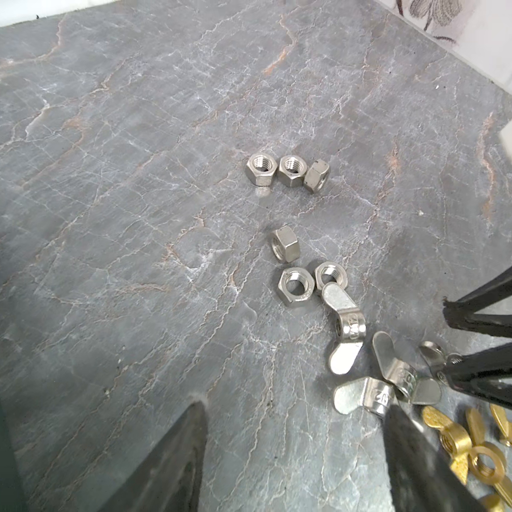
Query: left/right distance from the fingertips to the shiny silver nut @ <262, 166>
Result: left by 0.026m
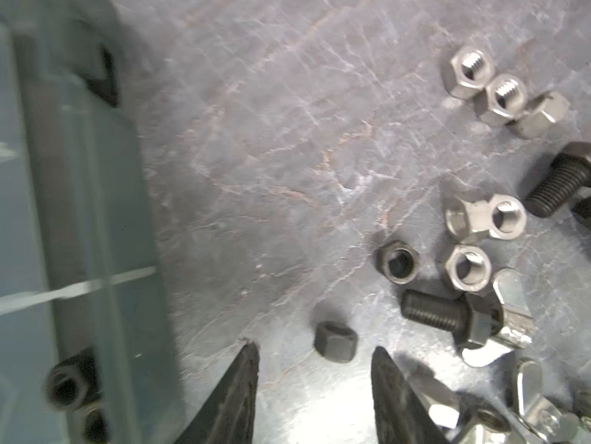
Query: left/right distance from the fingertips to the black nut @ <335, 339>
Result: right by 0.011m
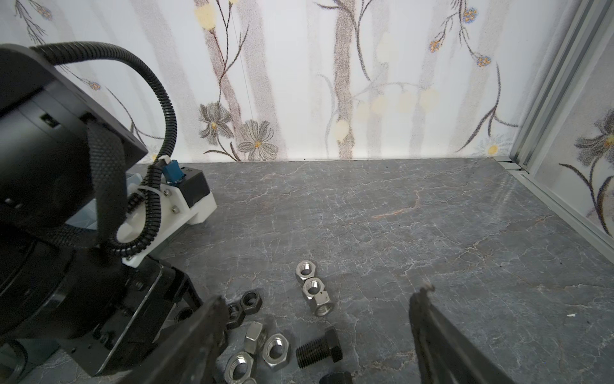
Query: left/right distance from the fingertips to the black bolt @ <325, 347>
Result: right by 0.011m
